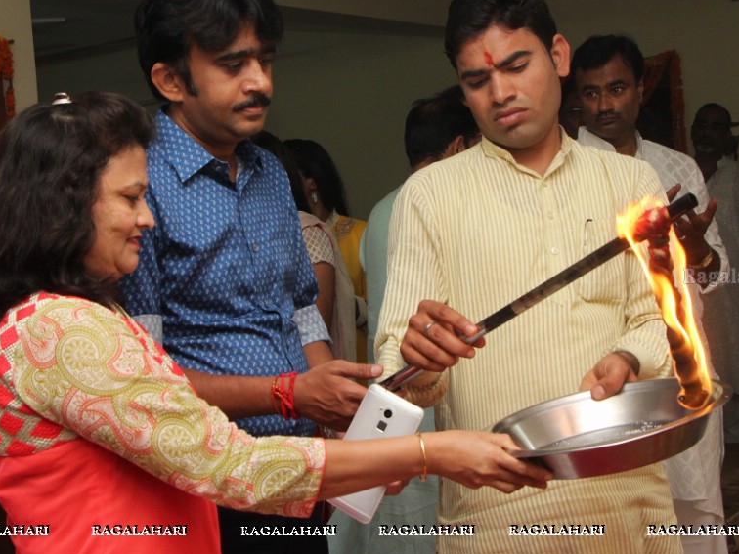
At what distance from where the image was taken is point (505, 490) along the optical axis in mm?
1462

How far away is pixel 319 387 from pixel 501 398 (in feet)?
1.21

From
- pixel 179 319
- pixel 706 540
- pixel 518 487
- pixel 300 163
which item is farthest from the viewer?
pixel 300 163

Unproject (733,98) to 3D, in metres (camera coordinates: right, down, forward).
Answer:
(2.28, -1.12, 6.91)

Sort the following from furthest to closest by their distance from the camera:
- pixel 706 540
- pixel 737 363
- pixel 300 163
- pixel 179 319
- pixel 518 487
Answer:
1. pixel 737 363
2. pixel 300 163
3. pixel 706 540
4. pixel 179 319
5. pixel 518 487

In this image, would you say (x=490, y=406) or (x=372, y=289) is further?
(x=372, y=289)

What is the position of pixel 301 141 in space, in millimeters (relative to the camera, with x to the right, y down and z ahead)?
(-267, -534, 4315)

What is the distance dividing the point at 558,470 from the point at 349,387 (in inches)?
17.7

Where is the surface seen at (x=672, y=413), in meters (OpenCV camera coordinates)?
(0.44, 0.20, 1.63)

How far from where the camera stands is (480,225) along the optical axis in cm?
194

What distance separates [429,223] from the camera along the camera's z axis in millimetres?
1959

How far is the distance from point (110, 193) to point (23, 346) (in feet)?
0.75

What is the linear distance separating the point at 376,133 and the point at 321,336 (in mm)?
6430

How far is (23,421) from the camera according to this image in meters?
1.33

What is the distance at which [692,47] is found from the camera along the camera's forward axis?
703cm

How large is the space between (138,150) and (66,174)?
11 centimetres

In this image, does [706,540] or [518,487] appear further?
[706,540]

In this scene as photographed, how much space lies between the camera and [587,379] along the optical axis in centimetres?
177

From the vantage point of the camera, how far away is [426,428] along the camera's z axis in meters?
3.19

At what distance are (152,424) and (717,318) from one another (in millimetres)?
5457

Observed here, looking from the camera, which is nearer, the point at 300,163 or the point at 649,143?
the point at 649,143

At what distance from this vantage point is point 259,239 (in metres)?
1.88

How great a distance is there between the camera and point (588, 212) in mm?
1947
